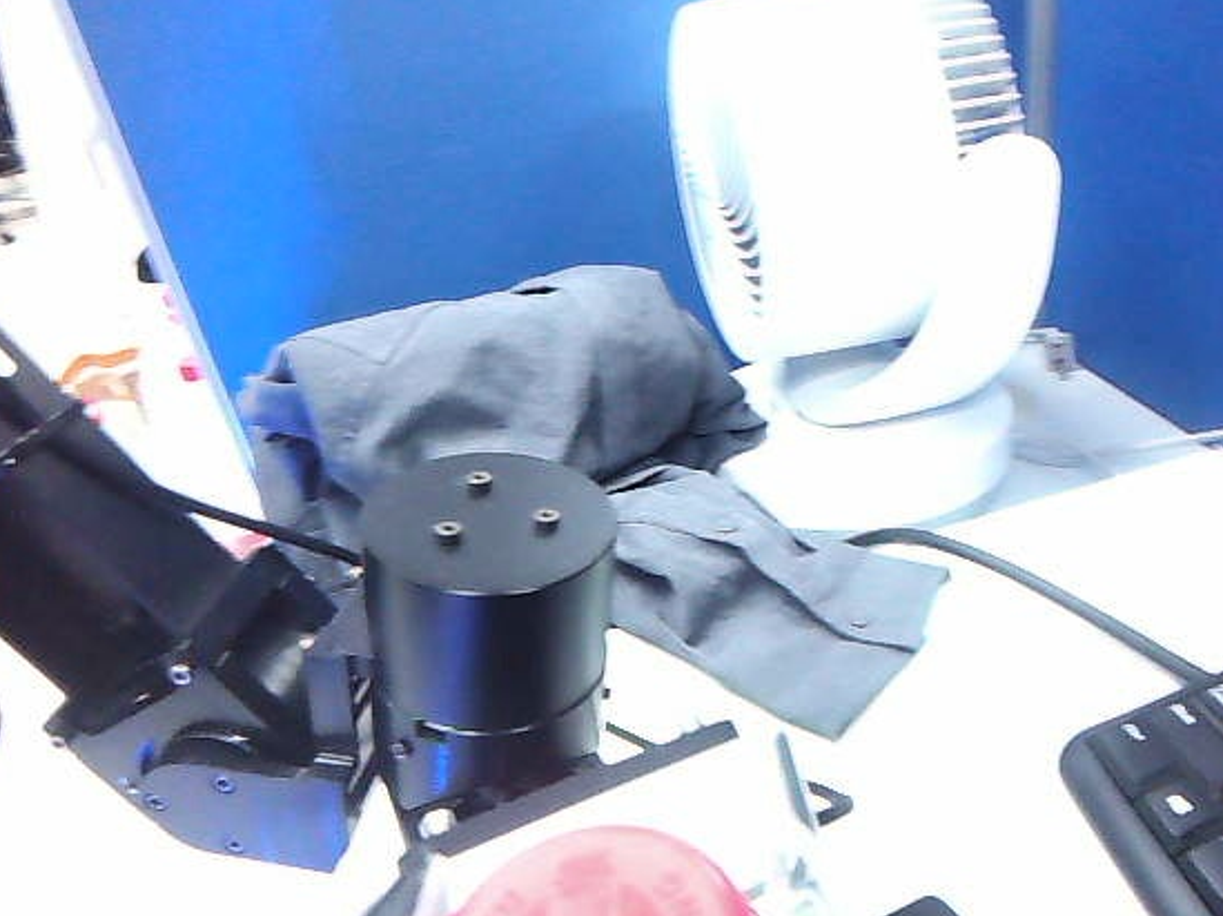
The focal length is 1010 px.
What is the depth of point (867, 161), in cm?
48.4
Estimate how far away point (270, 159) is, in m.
0.57
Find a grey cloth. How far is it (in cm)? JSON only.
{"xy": [582, 368], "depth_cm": 50.6}
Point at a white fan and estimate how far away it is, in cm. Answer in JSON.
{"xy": [869, 197], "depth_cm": 48.7}
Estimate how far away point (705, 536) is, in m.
0.47
